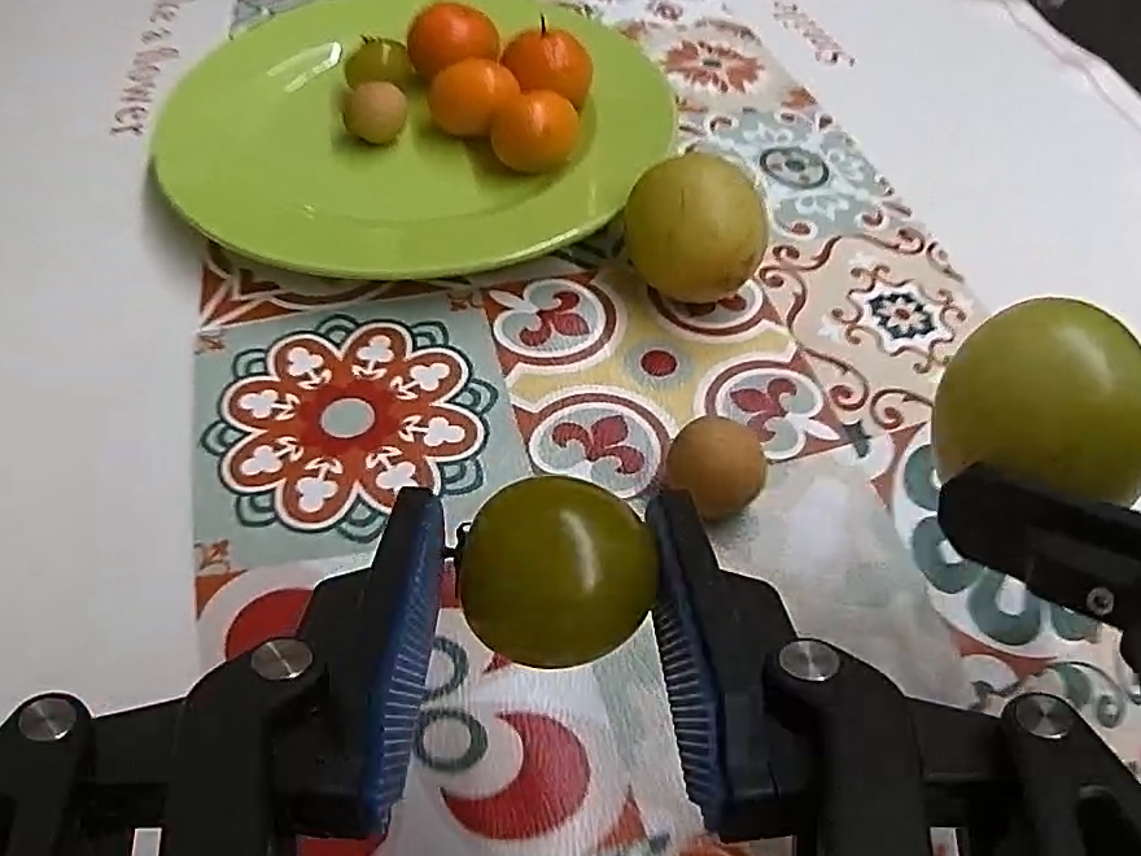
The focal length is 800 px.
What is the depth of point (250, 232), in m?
0.26
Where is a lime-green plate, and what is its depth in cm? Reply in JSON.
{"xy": [292, 195], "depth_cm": 29.7}
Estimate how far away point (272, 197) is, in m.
0.29
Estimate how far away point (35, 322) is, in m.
0.25
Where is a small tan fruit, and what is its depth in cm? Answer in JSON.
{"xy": [372, 110], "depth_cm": 31.1}
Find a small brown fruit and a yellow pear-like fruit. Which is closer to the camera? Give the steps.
Small brown fruit: at (717, 464), depth: about 20.3 cm
Yellow pear-like fruit: at (694, 228), depth: about 24.7 cm
Comparison: 20.3 < 24.7
Closer to the camera: small brown fruit
